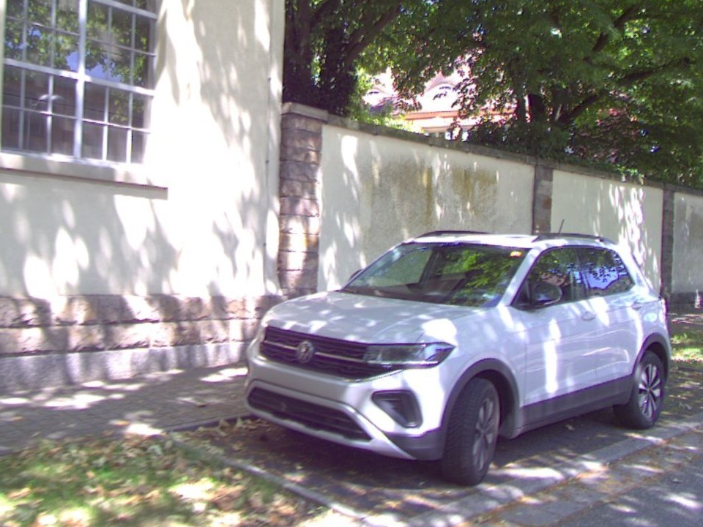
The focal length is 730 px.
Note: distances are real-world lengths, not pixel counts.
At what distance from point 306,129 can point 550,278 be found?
440 centimetres

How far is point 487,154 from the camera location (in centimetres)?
1205

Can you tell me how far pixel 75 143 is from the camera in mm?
6853

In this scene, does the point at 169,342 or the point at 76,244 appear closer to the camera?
the point at 76,244

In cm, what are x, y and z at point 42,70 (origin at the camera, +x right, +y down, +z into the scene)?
(-294, -178, 654)

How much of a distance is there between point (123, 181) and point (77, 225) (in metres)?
0.66

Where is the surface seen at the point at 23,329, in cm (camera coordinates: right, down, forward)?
(-294, 57, 618)

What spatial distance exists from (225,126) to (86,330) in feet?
9.02

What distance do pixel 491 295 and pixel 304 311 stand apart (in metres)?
1.28

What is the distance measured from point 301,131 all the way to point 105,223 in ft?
9.58

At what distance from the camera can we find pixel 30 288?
6.35 m

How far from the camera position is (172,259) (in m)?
7.63

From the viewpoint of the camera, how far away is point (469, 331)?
15.4 ft

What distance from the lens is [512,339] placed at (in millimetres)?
5003

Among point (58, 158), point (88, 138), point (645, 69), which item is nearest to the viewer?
point (58, 158)

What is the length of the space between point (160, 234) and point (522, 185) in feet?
24.0

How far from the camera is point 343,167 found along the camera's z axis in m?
9.56

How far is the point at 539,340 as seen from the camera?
5.16 meters

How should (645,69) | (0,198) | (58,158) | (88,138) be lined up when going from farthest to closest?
(645,69) > (88,138) > (58,158) > (0,198)

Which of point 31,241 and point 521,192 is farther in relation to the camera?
point 521,192

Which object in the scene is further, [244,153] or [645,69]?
[645,69]

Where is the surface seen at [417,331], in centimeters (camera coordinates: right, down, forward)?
(38, 39, 452)

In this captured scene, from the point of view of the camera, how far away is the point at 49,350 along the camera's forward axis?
638 cm
